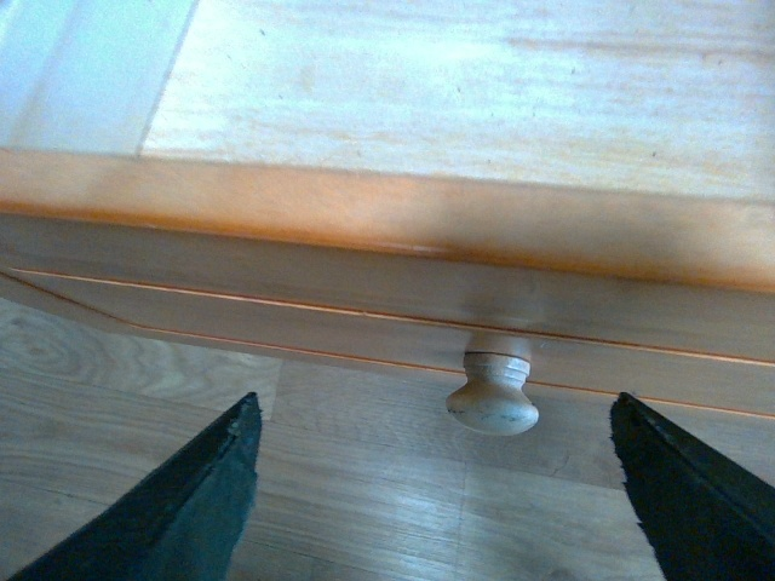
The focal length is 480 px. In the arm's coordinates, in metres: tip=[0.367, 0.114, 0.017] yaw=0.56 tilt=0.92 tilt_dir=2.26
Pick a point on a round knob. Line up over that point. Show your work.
Round knob: at (493, 392)
Where the gripper would land: (460, 470)
Offset right in the picture ≈ 0.015 m
Offset up in the picture ≈ 0.006 m
Picture right, in the arm's axes = (cos(yaw), sin(yaw)) = (cos(0.56), sin(0.56)) = (0.847, 0.531)
Picture up, in the arm's axes = (-sin(yaw), cos(yaw)) = (-0.531, 0.847)
Move = offset right * picture right + offset up * picture up = 0.015 * (0.847, 0.531) + 0.006 * (-0.531, 0.847) = (0.010, 0.013) m
Target = tip + move = (0.367, 0.114) + (0.010, 0.013) = (0.377, 0.127) m
Length of the move = sqrt(0.010^2 + 0.013^2) = 0.016 m
Lined up before moving (within 0.02 m)? 0.016 < 0.02, so yes
